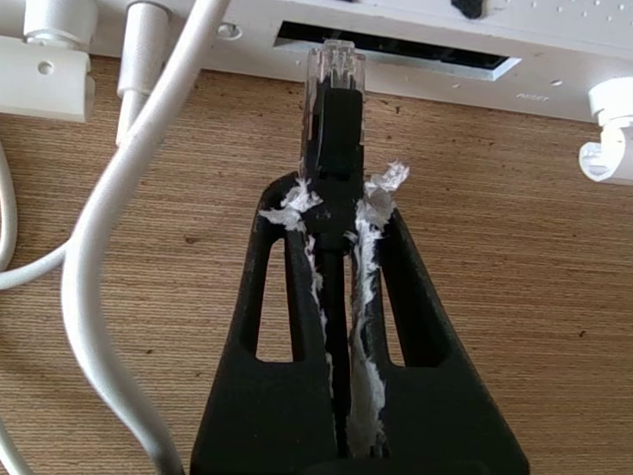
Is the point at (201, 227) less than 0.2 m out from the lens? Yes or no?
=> yes
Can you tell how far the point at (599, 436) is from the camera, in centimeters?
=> 15.9
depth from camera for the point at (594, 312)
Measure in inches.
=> 6.5
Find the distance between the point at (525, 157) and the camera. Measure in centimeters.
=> 16.9
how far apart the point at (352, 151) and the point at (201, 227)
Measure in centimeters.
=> 4.8
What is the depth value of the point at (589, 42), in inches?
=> 5.3
